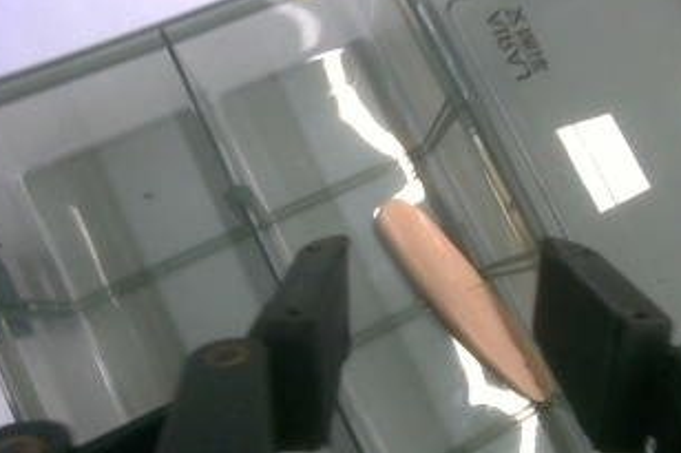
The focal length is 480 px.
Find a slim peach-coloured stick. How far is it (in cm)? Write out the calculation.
Position in the image: (474, 312)
Endpoints: (385, 204), (542, 399)
Apparent span = √((542 - 385)² + (399 - 204)²) = 250 px
True span ≈ 8.1 cm
Depth = focal length × true span / apparent span = 480 × 8.1 / 250 = 15.6 cm
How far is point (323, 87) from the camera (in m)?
0.17
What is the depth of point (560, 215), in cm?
16.0
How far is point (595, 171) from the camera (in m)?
0.17
